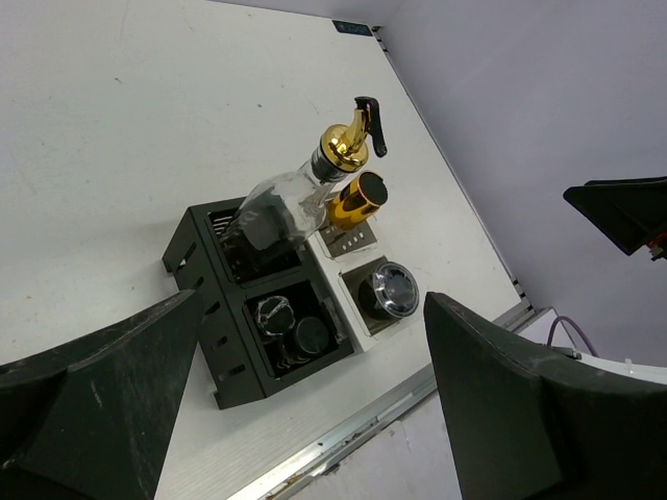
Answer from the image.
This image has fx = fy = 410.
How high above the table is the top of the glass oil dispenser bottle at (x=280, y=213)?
Around 32.5 centimeters.
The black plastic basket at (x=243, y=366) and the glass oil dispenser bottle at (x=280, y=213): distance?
Around 14.9 centimeters.
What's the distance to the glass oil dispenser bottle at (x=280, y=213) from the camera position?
Around 32.3 centimeters.
